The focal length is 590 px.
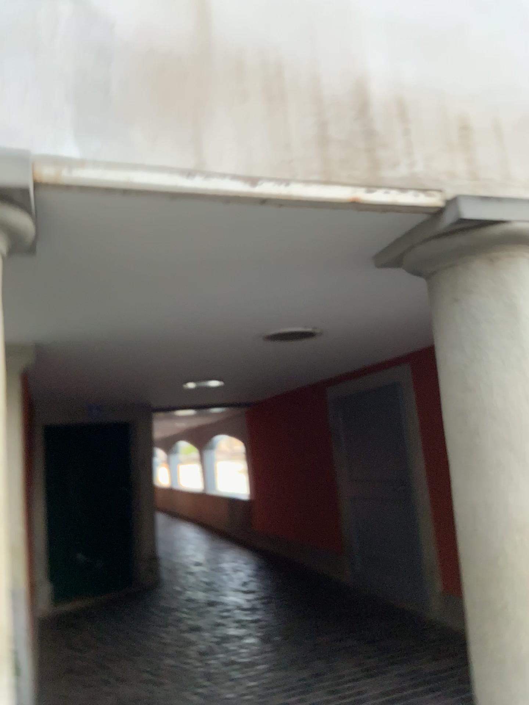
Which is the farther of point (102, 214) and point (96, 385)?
point (96, 385)

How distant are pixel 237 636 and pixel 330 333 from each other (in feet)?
8.16

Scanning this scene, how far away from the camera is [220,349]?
4.03 meters

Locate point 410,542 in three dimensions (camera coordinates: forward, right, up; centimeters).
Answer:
(496, 123, -165)

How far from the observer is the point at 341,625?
15.2 feet

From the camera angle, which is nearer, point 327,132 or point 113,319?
point 327,132

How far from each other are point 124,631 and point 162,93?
4.40 metres

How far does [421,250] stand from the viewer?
6.37 feet

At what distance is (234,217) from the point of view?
1.77 m

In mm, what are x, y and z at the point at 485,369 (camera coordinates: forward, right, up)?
(1832, 684, -74)

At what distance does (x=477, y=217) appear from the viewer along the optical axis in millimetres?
1810

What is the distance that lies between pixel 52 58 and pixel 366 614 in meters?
4.67

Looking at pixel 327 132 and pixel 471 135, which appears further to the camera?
pixel 471 135

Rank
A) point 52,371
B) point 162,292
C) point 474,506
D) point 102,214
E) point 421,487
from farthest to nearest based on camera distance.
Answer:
1. point 421,487
2. point 52,371
3. point 162,292
4. point 474,506
5. point 102,214

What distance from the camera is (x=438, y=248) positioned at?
1.92 m

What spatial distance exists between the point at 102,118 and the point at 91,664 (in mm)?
3927

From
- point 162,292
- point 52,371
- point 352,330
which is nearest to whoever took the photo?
point 162,292

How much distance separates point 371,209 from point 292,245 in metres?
0.35

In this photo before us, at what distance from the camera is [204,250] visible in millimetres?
2035

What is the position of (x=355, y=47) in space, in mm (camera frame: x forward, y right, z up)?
(1814, 282, 911)

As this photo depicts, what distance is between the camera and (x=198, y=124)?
1.57m

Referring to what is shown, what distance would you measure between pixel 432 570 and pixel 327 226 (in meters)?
3.75

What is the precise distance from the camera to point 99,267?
2133 mm
